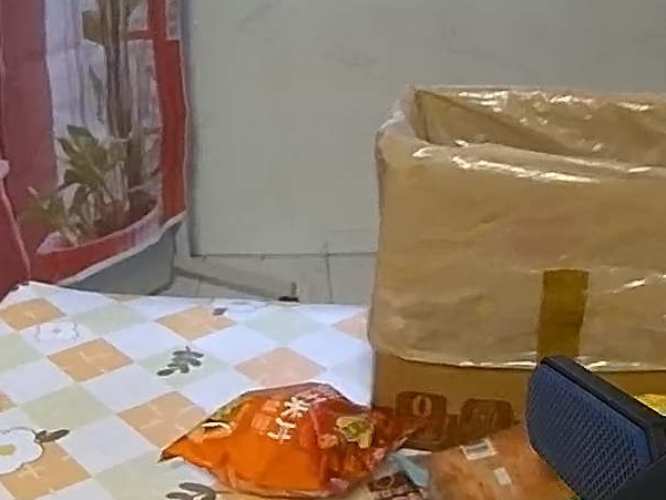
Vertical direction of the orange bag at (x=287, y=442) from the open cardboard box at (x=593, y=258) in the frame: down
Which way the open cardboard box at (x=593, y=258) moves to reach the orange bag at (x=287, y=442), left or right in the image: left.
